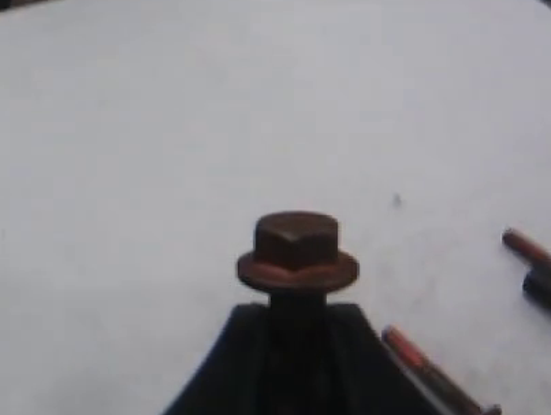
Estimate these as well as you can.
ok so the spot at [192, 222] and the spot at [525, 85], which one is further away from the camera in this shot the spot at [525, 85]
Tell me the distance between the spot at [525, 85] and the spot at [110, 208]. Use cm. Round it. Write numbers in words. thirty-two centimetres
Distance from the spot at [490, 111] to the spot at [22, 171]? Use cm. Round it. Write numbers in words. thirty-four centimetres
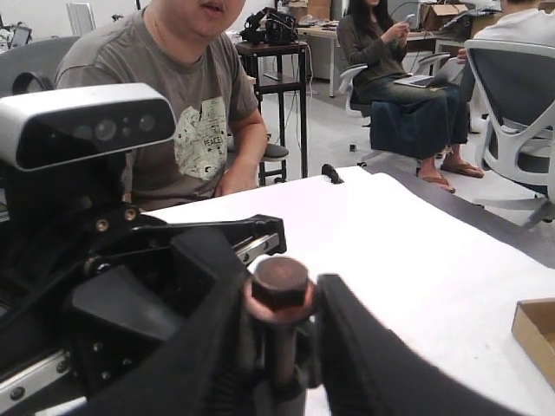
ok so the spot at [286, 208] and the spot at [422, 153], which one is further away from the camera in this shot the spot at [422, 153]
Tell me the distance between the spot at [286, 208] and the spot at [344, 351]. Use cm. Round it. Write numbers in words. sixty-four centimetres
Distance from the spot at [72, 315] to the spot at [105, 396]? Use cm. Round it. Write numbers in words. nine centimetres
